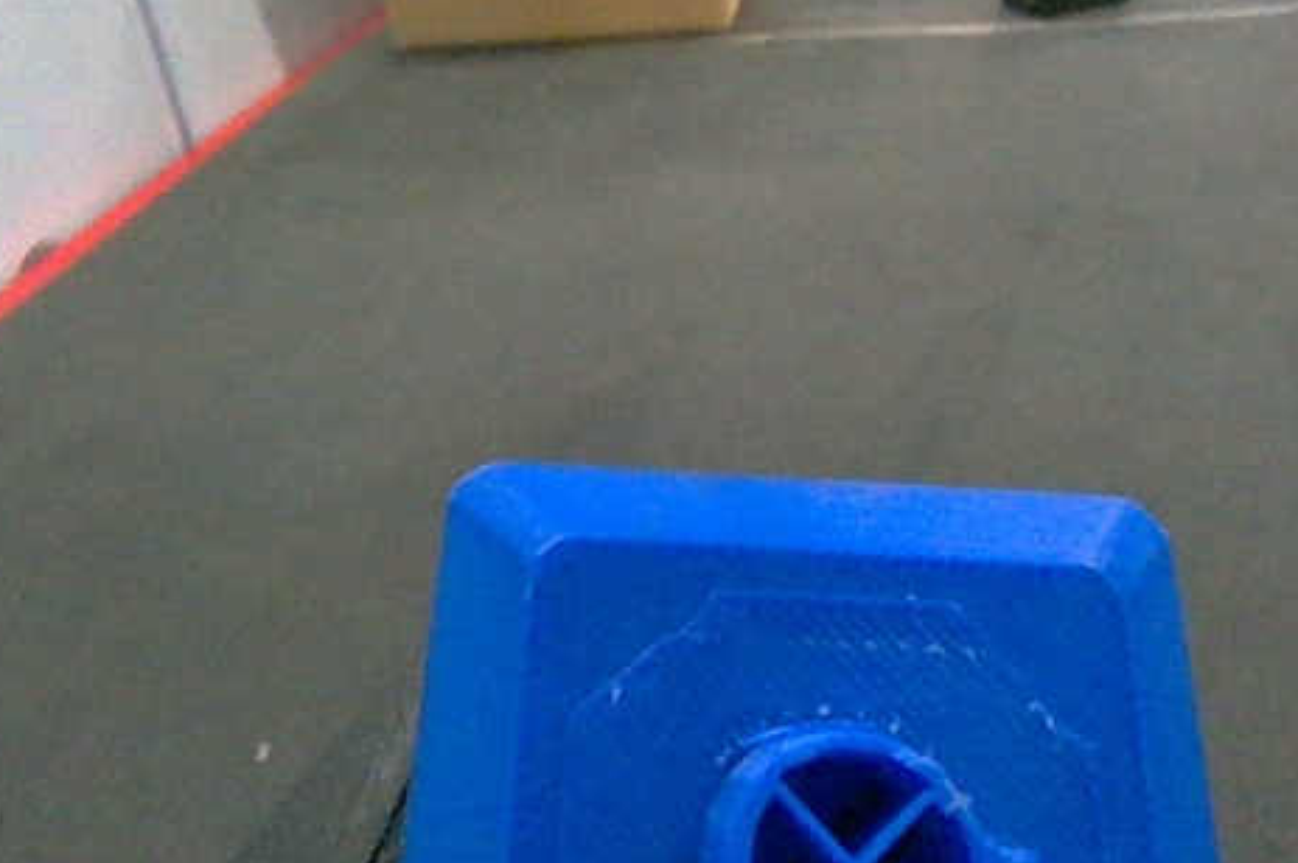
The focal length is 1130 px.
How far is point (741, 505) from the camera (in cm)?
7.0
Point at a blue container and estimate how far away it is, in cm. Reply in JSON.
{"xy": [783, 752], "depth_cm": 6.4}
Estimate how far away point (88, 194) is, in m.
1.075
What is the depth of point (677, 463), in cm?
55.3
